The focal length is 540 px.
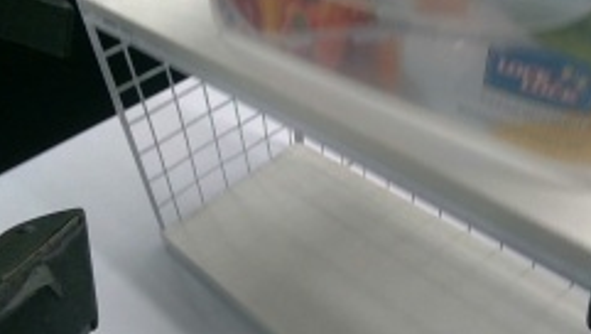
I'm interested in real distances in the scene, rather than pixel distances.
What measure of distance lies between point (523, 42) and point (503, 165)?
0.038m

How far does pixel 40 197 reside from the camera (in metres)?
0.491

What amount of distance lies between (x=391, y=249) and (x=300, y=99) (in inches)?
8.29

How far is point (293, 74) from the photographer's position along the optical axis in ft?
0.696

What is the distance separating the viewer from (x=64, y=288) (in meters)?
0.079

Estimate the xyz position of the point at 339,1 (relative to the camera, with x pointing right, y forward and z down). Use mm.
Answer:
(14, 178, -54)

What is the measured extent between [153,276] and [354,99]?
0.886 feet

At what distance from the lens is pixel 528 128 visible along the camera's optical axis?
15.1cm

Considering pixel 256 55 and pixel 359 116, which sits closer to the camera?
pixel 359 116

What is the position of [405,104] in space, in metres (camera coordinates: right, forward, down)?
(0.037, 0.179, -0.021)

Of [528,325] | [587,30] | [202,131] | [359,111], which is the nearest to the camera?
[587,30]

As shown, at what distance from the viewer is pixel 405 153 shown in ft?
0.561

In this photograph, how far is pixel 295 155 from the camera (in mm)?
476

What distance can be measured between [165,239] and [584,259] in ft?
1.095

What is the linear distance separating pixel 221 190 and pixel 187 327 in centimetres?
14.2

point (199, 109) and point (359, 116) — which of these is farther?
point (199, 109)

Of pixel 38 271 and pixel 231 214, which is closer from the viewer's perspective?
pixel 38 271

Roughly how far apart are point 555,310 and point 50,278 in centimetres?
33.1

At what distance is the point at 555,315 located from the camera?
0.326 meters

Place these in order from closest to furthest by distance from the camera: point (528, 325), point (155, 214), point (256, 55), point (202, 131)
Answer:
point (256, 55) → point (528, 325) → point (155, 214) → point (202, 131)

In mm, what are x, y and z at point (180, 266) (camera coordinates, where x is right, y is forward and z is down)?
(-89, 409, 77)

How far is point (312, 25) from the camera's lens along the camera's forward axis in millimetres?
193

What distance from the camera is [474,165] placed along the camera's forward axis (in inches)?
6.37
